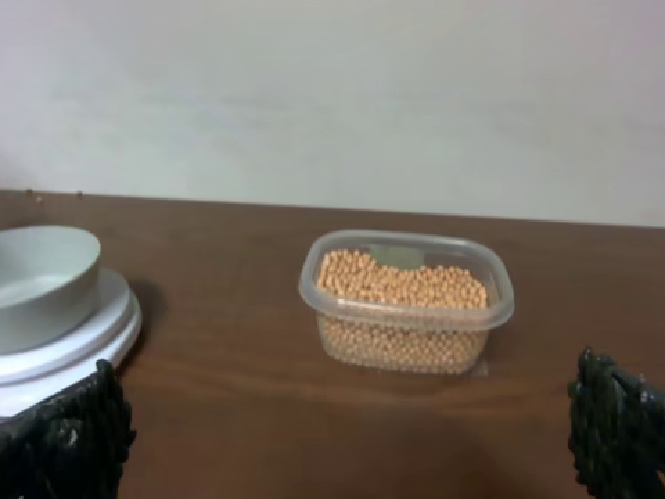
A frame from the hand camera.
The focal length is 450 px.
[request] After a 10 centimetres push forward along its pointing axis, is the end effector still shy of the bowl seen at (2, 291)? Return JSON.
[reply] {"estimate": true}
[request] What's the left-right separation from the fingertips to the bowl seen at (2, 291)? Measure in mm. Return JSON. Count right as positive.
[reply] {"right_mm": -273}
